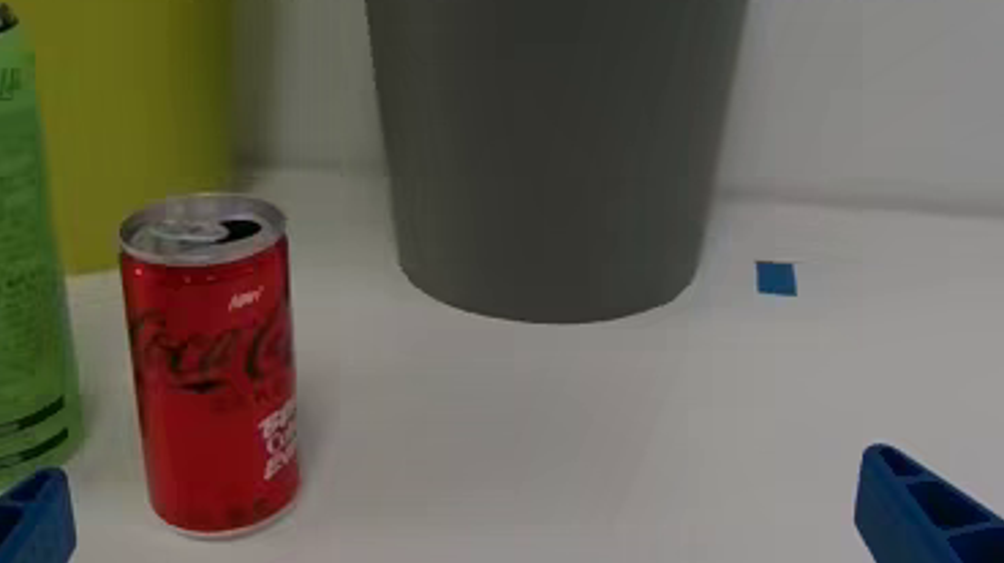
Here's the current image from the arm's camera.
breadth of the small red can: 5.2 centimetres
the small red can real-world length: 11.1 centimetres
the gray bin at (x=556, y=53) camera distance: 44.1 centimetres
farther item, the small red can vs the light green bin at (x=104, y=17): the light green bin
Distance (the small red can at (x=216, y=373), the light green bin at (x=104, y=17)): 22.9 centimetres
